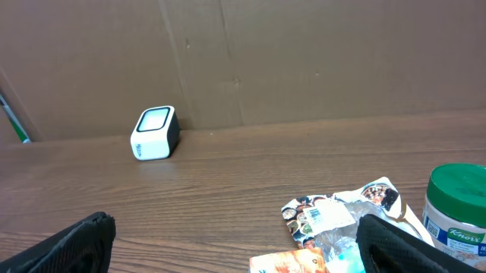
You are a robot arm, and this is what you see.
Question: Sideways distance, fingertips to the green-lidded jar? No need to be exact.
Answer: 19 cm right

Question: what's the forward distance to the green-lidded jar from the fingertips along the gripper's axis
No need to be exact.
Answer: 10 cm

